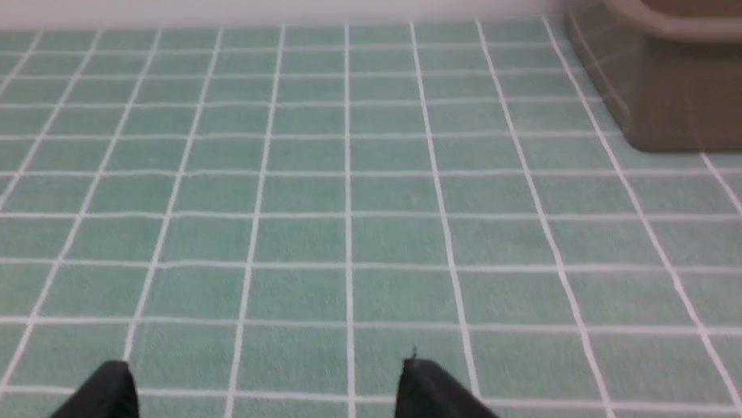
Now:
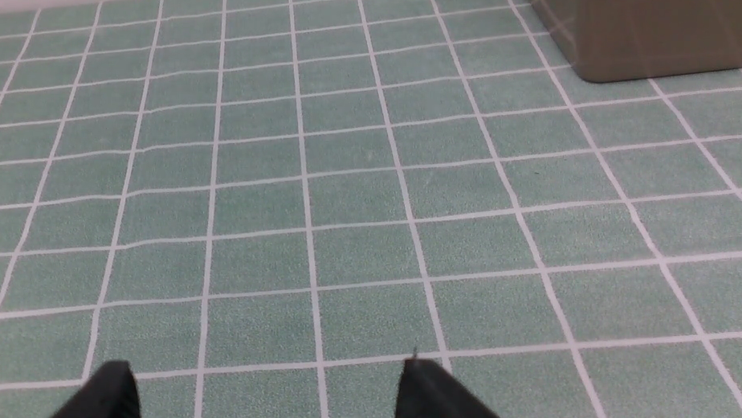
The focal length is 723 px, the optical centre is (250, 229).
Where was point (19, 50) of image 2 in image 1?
[78, 66]
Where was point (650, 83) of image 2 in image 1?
[702, 157]
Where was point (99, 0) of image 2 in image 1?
[160, 27]
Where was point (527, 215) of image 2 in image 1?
[570, 273]
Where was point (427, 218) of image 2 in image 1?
[469, 266]
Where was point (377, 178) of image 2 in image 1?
[421, 222]
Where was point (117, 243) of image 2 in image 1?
[158, 261]
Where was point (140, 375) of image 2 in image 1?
[170, 390]
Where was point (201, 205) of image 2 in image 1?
[243, 232]
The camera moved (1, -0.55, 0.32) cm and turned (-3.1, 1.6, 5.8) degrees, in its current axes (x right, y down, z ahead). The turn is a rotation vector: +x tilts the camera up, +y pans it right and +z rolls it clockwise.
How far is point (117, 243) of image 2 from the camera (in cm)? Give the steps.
In image 1: (158, 261)
Lens distortion: small
Without the rotation = (158, 261) rotated by (3.1, -1.6, -5.8) degrees = (139, 232)
Disparity in x = 139 - 117 = 22 px
Pixels from centre = 139 - 250 = -111 px
Depth = (focal length * move right - pixels from centre * move ahead) / disparity = (723 * 1 - (-111) * 0.32) / 22 = (723 - (-35.52)) / 22 = 758.52 / 22 = 34.5 cm
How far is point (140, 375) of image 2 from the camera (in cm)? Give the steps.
In image 1: (170, 390)
Lens distortion: small
Without the rotation = (170, 390) rotated by (3.1, -1.6, -5.8) degrees = (165, 358)
Disparity in x = 165 - 140 = 25 px
Pixels from centre = 165 - 250 = -85 px
Depth = (focal length * move right - pixels from centre * move ahead) / disparity = (723 * 1 - (-85) * 0.32) / 25 = (723 - (-27.2)) / 25 = 750.2 / 25 = 30.0 cm
